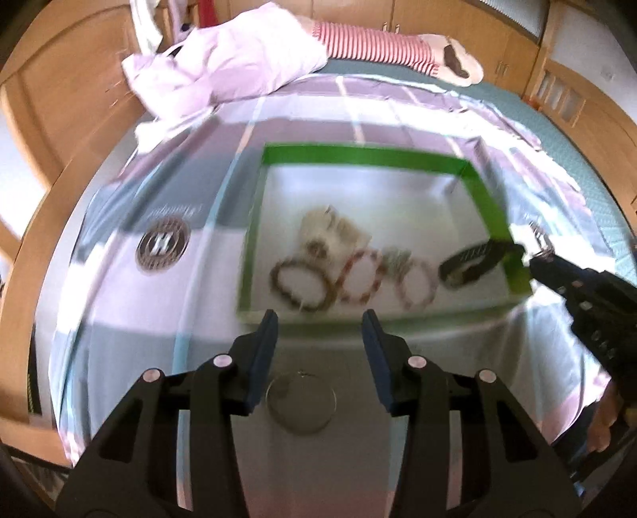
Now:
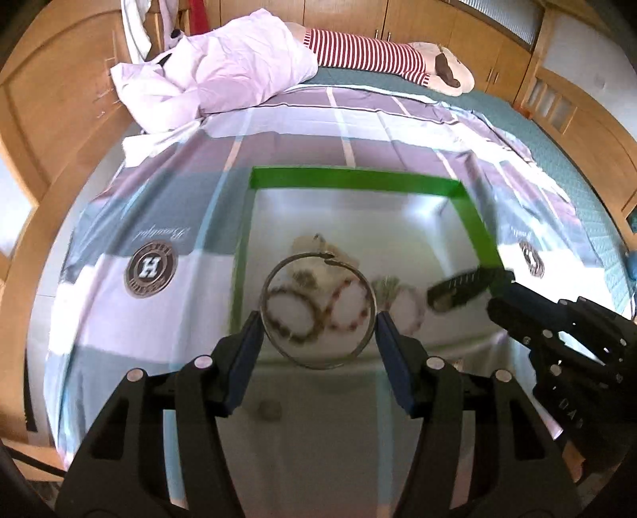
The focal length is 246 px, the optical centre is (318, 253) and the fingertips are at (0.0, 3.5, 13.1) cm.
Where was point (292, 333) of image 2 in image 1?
[303, 304]
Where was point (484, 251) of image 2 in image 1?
[494, 225]
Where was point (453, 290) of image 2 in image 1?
[464, 266]
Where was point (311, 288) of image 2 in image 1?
[323, 259]
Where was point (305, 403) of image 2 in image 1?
[314, 377]
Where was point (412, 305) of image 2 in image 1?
[425, 279]
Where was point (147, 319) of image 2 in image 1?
[156, 294]
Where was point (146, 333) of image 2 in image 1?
[154, 307]
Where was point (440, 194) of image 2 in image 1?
[450, 173]
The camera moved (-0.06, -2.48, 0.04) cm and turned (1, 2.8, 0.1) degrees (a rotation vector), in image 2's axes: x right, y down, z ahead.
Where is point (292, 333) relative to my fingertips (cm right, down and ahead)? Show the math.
Same point in image 1: (303, 304)
Lens distortion: too large to triangulate
Depth by eye ≈ 23.0 cm
Right of the camera ≈ -2.5 cm
Down from the camera ≈ 7.7 cm
Offset = (right, down, depth) - fingertips = (-2.5, 7.7, 23.0) - (0.0, 3.5, 13.1) = (-2.5, 4.2, 9.9) cm
Between the fingers? no
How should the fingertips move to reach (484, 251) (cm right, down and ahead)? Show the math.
Same point in image 1: (494, 225)
Lens distortion: too large to triangulate
Depth by eye ≈ 24.3 cm
Right of the camera ≈ 19.7 cm
Down from the camera ≈ -0.3 cm
Offset = (right, down, depth) - fingertips = (19.7, -0.3, 24.3) - (0.0, 3.5, 13.1) = (19.7, -3.8, 11.2) cm
Between the fingers? no
